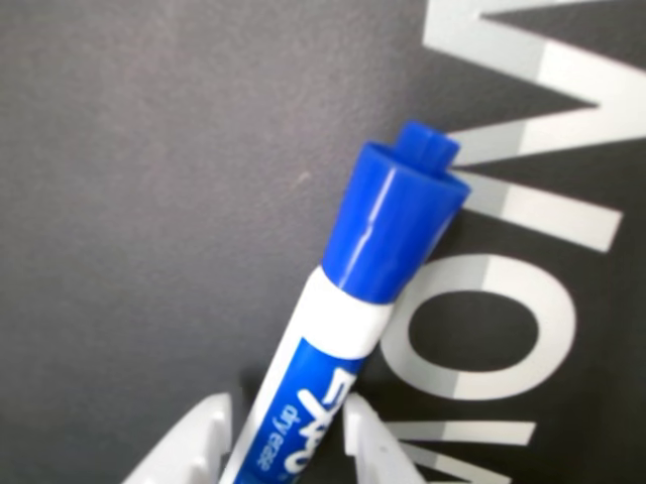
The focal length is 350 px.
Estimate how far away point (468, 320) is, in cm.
7.3
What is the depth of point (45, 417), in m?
0.10
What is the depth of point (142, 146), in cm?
6.7
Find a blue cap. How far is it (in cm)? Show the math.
Position in the image: (402, 199)
Endpoints: (348, 185), (438, 239)
Apparent size = √((438 − 348)² + (239 − 185)²) = 105 px
Actual size ≈ 1.6 cm
Depth = focal length × actual size / apparent size = 350 × 1.6 / 105 = 5.3 cm
